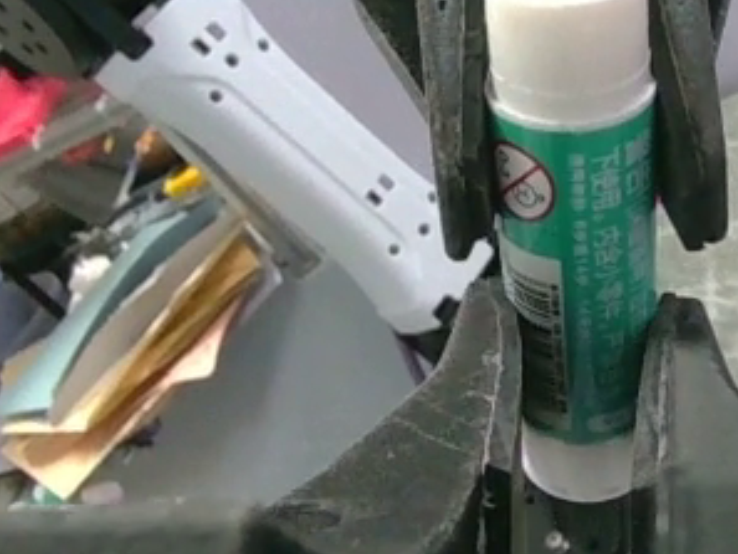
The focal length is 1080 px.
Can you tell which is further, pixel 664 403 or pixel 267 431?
pixel 267 431

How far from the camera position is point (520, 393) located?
105 mm

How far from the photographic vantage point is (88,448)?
0.875 meters

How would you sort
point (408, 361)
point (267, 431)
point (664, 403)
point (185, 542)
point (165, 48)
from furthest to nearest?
1. point (267, 431)
2. point (408, 361)
3. point (165, 48)
4. point (664, 403)
5. point (185, 542)

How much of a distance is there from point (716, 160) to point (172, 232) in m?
0.846

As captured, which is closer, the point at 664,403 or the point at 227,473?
the point at 664,403

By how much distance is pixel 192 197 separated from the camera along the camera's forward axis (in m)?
1.133

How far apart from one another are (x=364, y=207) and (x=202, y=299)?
0.381 metres

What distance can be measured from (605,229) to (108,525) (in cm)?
8.8

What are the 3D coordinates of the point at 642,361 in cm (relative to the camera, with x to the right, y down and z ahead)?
(2.8, 0.9, 11.0)

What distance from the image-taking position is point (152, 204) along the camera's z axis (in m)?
1.171

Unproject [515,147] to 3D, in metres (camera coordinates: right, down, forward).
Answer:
(0.016, -0.014, 0.115)

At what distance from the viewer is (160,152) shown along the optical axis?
122.2 centimetres

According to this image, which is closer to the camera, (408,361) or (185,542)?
(185,542)

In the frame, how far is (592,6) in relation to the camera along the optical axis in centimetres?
10.4

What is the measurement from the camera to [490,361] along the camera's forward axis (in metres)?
0.113

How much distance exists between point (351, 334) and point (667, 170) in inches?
29.20

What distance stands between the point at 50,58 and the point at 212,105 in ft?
0.220

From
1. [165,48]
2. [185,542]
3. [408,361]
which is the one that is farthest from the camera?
[408,361]

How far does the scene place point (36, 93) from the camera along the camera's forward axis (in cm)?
150.5

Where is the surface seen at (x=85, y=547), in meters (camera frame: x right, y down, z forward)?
(-0.008, 0.008, 0.037)

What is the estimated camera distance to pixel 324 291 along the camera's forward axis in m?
0.914
